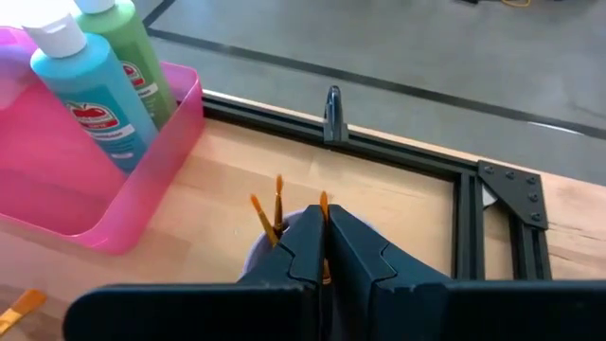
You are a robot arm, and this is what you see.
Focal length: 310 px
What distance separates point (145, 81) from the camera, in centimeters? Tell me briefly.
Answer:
From the lens, point (145, 81) is about 27.3 centimeters away.
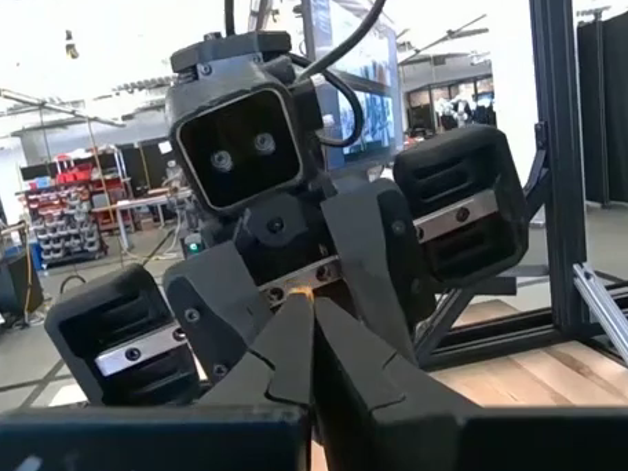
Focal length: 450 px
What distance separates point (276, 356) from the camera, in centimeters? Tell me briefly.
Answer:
From the lens, point (276, 356) is about 7.3 centimeters away.
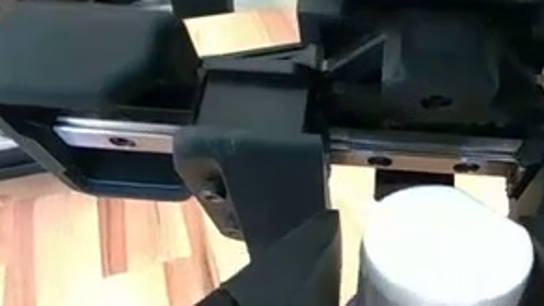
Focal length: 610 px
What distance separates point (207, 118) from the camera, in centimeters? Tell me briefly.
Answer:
From the lens, point (207, 118) is about 12.7 centimeters away.
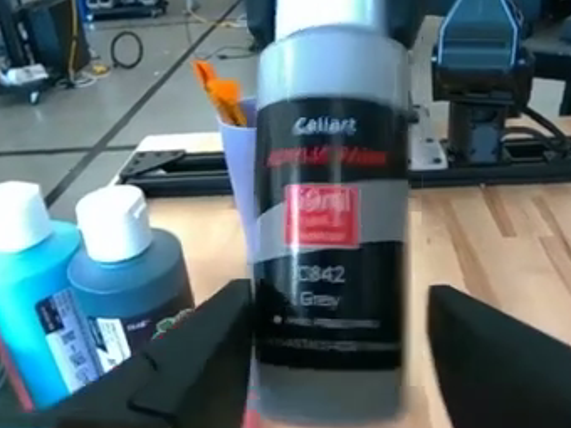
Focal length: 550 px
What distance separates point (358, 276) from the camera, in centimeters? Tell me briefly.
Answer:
From the lens, point (358, 276) is about 10.1 centimeters away.
